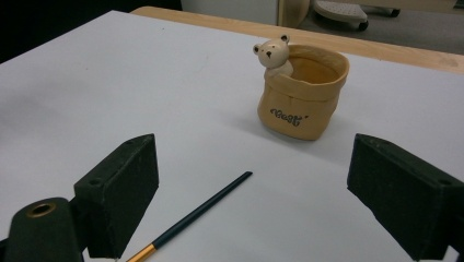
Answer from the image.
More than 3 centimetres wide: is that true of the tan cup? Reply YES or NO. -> YES.
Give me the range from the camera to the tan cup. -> Relative to the camera, the tan cup sits at a depth of 22.5 centimetres.
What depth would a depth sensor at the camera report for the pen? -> The pen appears at a camera distance of 20.9 centimetres.
